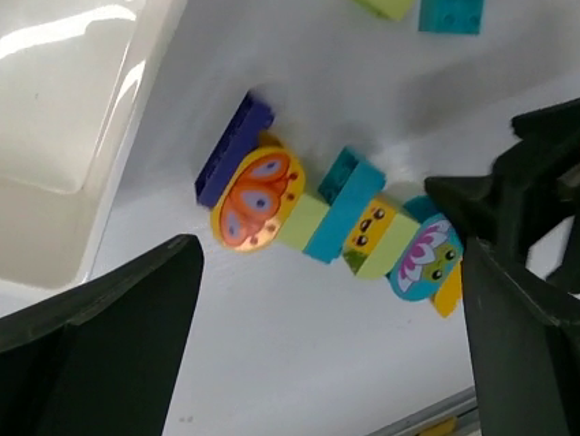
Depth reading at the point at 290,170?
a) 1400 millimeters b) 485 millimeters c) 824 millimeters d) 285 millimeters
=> d) 285 millimeters
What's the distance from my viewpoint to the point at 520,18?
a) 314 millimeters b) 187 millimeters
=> a) 314 millimeters
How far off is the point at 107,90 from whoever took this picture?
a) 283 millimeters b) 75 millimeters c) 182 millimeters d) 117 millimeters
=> a) 283 millimeters
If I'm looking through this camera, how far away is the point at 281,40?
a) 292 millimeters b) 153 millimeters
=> a) 292 millimeters
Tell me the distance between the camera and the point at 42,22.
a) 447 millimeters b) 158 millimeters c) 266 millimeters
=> c) 266 millimeters
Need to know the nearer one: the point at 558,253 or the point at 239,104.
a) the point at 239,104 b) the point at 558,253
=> a) the point at 239,104
